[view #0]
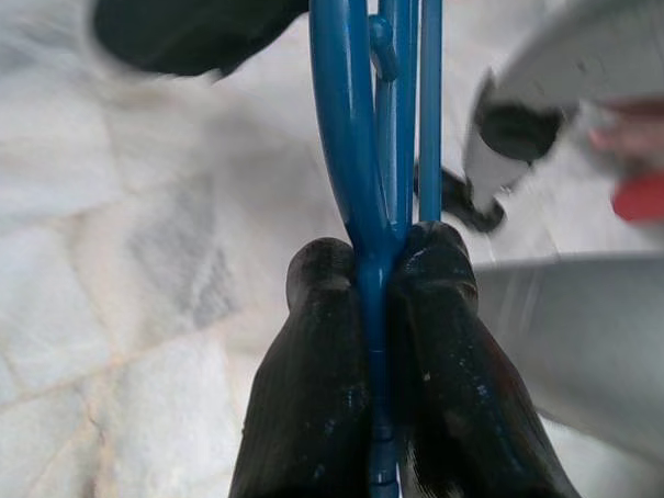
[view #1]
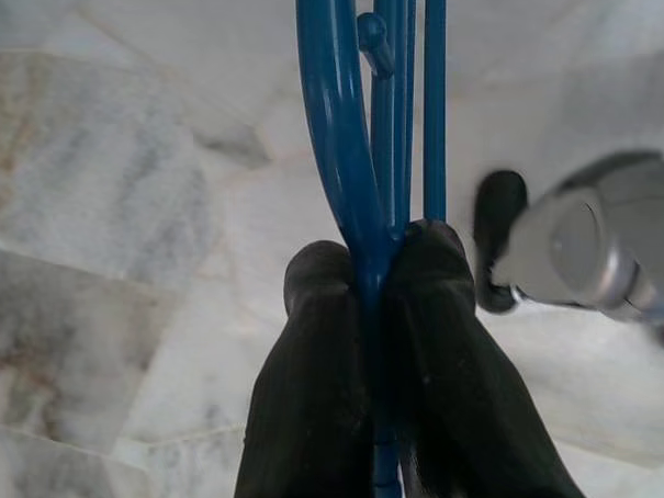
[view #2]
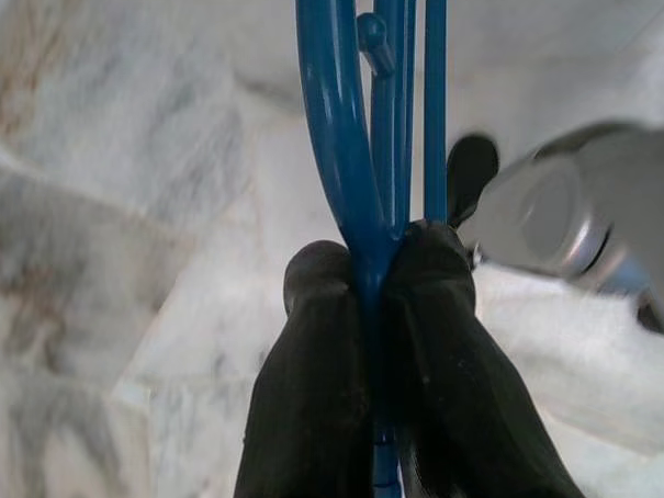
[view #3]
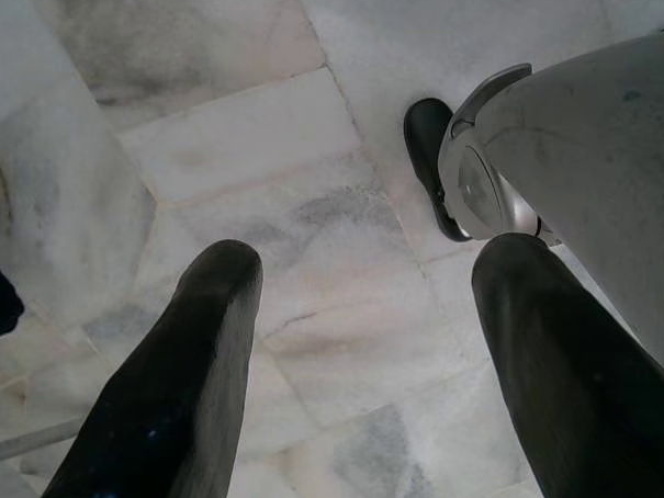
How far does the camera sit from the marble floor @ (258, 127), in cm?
57.7
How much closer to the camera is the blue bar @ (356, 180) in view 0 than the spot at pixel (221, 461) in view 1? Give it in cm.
66.1
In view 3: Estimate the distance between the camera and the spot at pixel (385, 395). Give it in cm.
68.7
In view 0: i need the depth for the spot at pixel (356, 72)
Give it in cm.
6.7
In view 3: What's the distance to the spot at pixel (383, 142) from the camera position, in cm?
57.3
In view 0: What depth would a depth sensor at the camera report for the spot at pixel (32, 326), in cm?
67.1
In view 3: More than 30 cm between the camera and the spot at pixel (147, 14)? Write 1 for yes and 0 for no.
1
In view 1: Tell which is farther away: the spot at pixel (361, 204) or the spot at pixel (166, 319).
spot at pixel (166, 319)
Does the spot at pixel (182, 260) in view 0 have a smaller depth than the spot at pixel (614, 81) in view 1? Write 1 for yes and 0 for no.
0
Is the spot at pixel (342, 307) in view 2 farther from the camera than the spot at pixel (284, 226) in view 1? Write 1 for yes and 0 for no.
0
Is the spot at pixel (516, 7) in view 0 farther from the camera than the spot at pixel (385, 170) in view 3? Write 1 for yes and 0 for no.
1
